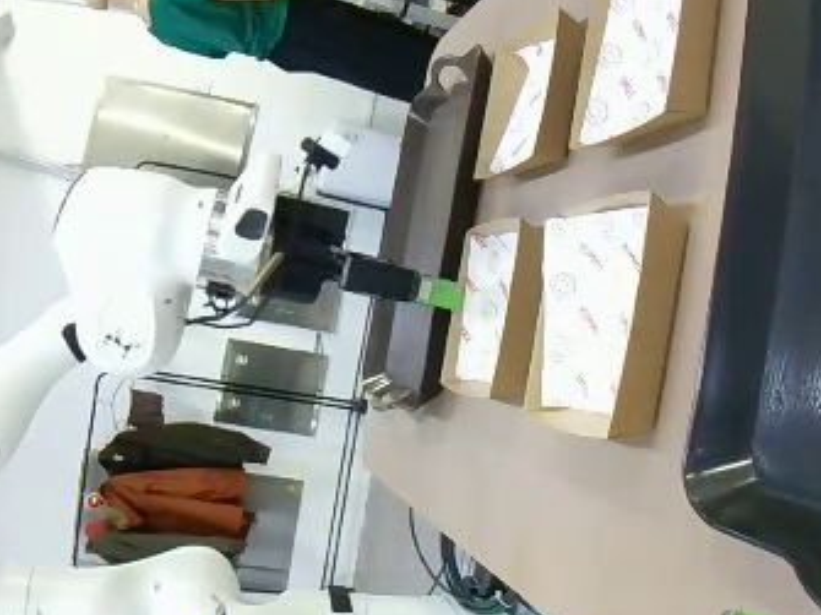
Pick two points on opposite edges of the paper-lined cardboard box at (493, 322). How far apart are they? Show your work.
True size ~ 14.6 cm
Edges: (481, 395), (510, 221)
Size in pixels = sqrt((510 - 481)**2 + (395 - 221)**2) = 176 px
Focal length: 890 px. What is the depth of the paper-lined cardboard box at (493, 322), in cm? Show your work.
Depth = focal length * true size / size in pixels = 890 * 14.6 / 176 = 73.8 cm
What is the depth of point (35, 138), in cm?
374.3
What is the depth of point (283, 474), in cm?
416.1
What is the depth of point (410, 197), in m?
1.088
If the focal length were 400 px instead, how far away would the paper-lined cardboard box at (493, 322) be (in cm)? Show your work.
Depth = focal length * true size / size in pixels = 400 * 14.6 / 176 = 33.2 cm
